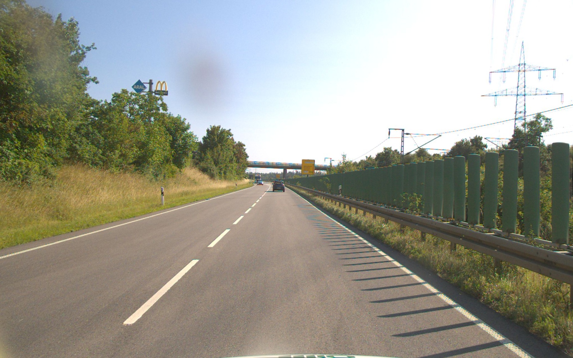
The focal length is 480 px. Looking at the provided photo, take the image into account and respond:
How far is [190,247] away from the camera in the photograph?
11.3 metres

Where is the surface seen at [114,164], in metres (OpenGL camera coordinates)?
(-11.69, 0.74, -31.94)

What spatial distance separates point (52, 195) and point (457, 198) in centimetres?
1693

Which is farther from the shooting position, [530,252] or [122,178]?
[122,178]

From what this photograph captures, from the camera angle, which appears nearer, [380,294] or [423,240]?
[380,294]

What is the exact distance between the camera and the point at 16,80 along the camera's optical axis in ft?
49.2

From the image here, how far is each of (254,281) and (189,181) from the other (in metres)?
49.4

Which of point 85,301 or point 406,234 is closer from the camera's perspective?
point 85,301

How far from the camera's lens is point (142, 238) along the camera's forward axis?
1306 cm

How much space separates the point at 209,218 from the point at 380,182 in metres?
7.65

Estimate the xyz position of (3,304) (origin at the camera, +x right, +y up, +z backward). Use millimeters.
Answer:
(-3555, -1514, -5960)

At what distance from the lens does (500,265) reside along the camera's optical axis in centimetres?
754

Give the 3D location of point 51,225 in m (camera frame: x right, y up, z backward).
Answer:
(-7.65, -1.49, -15.39)

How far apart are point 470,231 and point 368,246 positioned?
3.85 m

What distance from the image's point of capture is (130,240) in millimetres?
12580

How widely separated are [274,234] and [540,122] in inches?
2455

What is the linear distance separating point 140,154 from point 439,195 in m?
30.3

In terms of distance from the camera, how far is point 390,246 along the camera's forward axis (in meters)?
11.6

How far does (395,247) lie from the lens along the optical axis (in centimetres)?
1124

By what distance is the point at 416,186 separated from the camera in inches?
488

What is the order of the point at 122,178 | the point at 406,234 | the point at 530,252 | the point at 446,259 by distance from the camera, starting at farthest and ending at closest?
the point at 122,178, the point at 406,234, the point at 446,259, the point at 530,252

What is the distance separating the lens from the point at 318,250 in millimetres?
10859

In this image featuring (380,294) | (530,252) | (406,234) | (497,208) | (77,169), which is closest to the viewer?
(530,252)
